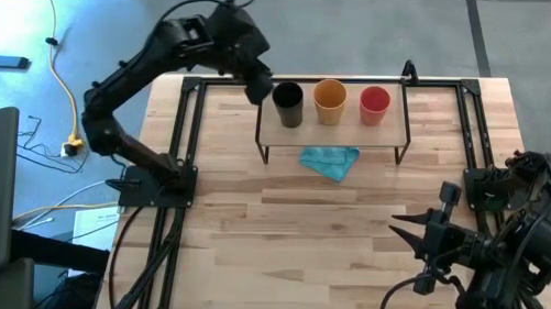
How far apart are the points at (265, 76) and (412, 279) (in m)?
0.473
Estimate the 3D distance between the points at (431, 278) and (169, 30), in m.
0.594
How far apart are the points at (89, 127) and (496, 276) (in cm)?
74.9
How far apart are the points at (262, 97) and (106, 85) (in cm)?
28.5
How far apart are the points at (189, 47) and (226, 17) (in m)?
0.087
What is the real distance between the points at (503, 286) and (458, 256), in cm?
8.4
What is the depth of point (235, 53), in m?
0.706
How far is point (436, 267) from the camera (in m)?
0.489
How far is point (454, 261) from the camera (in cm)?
51.8
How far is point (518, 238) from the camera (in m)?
0.451
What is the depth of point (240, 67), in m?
0.731
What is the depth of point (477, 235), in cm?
52.5
